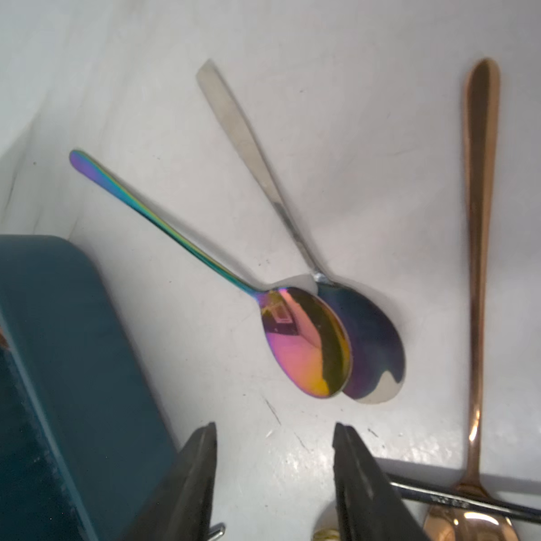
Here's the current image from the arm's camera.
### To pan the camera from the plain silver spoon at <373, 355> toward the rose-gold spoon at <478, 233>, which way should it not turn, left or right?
Left.

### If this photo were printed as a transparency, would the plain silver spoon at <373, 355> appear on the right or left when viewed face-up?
Right.

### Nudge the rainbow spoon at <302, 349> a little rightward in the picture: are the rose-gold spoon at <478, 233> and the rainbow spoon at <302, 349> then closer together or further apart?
Closer together.

